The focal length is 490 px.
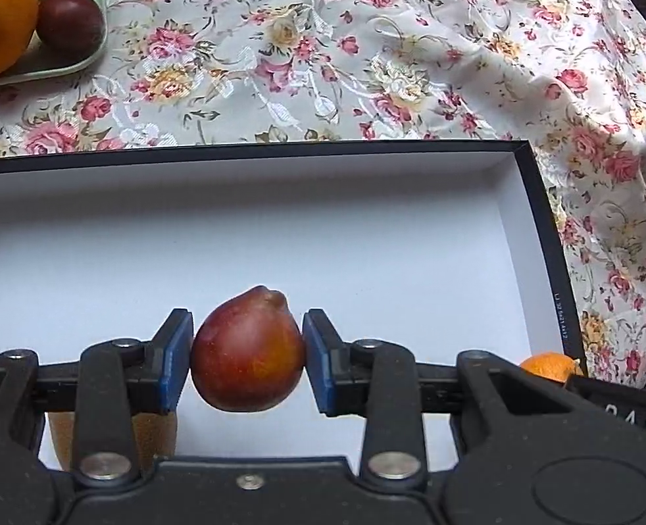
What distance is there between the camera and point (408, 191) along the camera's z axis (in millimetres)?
278

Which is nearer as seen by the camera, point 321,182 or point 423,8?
point 321,182

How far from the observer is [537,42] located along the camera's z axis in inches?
13.93

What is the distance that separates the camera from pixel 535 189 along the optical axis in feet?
0.893

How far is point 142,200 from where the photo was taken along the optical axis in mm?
221

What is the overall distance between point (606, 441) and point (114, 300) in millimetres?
198

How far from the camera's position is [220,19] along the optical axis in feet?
0.890

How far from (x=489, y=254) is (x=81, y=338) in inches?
9.12

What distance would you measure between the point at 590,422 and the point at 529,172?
23.0 centimetres

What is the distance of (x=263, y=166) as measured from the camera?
0.227 m

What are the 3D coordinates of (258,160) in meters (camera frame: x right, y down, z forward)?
(-0.030, -0.047, 0.221)

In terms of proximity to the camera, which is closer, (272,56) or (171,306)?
(171,306)

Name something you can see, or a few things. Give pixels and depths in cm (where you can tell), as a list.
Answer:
- brown kiwi (152,433)
- big dark-rimmed box (541,239): 27.4 cm
- dark red plum (248,350): 12.0 cm
- pale green tray (90,58): 22.4 cm

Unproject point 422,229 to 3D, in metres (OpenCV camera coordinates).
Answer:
(0.057, -0.018, 0.277)

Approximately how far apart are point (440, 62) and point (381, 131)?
76 millimetres

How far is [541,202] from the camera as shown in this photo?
27.0cm

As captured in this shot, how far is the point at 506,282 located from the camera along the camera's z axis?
292mm

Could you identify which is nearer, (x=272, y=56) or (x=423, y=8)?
(x=272, y=56)
